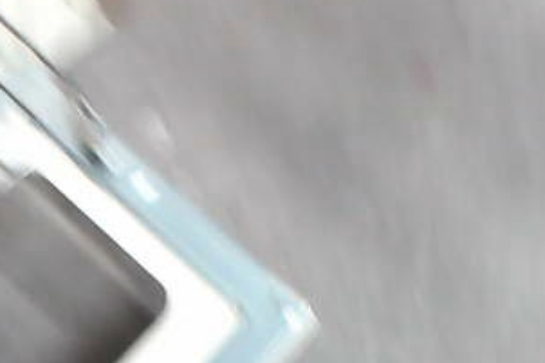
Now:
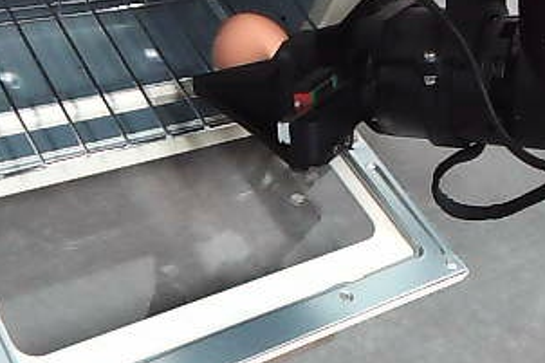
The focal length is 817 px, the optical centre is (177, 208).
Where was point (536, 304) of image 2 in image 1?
[416, 267]
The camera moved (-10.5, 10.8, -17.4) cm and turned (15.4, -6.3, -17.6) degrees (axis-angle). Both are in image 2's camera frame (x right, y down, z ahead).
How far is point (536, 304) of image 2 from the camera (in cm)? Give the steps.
Match in image 1: (416, 267)
Lens distortion: small
With the camera's turn undone = (416, 267) rotated by (-15.4, 6.3, 17.6) degrees = (469, 596)
Disparity in y = 596 - 304 = 292 px
Pixels from centre = 596 - 208 = 388 px
Depth = (focal length * move down - pixels from centre * move ahead) / disparity = (817 * 10.8 - 388 * (-17.4)) / 292 = (8823.6 - (-6751.2)) / 292 = 15574.8 / 292 = 53.3 cm
